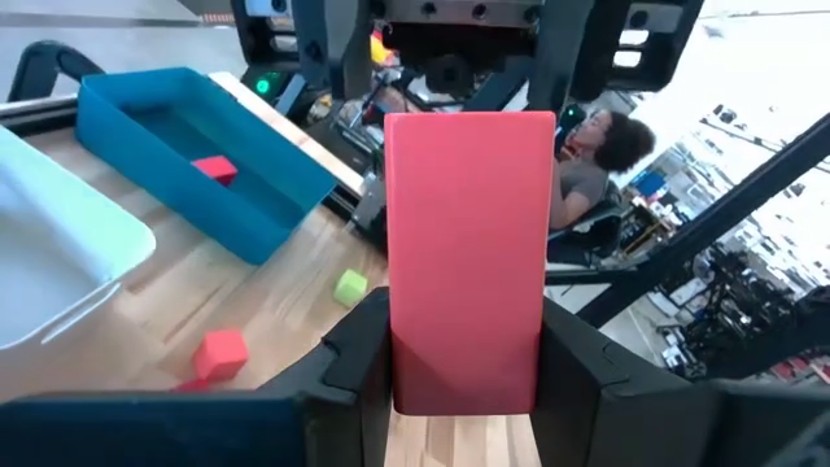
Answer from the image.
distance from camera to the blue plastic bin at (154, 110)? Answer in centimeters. About 54.4 cm.
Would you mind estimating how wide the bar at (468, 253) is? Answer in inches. Just about 1.2 in.
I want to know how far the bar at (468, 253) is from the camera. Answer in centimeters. It's roughly 8.0 cm from the lens.
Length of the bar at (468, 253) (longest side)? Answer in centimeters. around 6.0 cm
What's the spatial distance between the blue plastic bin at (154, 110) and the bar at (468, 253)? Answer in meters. 0.607 m or so.
